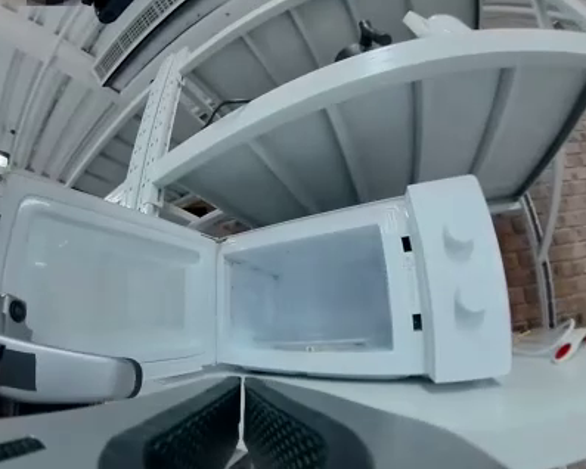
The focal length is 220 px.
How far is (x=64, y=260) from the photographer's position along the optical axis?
0.561 ft

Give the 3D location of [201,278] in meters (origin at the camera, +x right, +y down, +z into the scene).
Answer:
(-0.159, 0.075, 0.363)

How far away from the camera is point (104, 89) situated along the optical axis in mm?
1054

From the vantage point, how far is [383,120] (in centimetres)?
37.9

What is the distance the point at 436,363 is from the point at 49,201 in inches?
19.24

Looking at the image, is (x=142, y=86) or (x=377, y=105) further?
(x=142, y=86)

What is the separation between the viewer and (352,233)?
0.362m

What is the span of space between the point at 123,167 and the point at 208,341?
1.036 metres

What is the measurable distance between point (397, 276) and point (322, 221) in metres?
0.139

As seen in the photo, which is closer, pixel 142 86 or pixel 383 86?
pixel 383 86

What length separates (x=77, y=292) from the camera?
0.580 feet

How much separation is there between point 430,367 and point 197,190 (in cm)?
54.9

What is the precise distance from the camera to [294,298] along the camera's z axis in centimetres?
59.1

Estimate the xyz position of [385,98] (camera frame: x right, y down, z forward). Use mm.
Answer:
(152, -214, 333)

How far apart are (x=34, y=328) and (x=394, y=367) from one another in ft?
1.437

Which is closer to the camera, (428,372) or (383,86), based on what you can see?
(428,372)

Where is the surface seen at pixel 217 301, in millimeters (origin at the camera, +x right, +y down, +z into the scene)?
(-137, 124, 383)

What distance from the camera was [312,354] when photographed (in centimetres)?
31.3

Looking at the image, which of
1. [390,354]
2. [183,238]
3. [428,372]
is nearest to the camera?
[428,372]

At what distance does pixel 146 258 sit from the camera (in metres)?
0.279

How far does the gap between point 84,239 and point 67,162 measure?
2765 mm

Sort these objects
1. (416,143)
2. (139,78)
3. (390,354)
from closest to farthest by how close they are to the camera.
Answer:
(390,354) → (416,143) → (139,78)

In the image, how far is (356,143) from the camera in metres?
0.431
